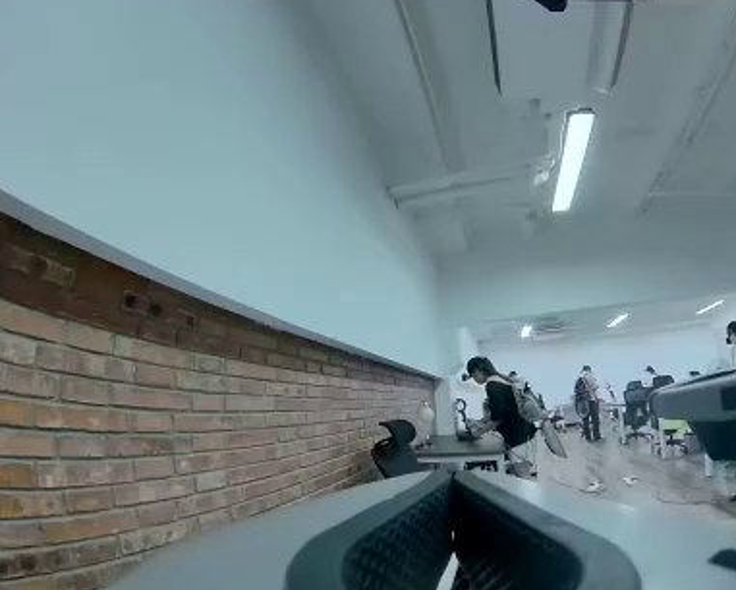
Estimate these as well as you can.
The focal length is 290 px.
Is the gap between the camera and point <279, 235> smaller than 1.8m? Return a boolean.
true
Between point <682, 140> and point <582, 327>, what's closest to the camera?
point <682, 140>
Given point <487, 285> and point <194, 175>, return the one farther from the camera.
point <487, 285>
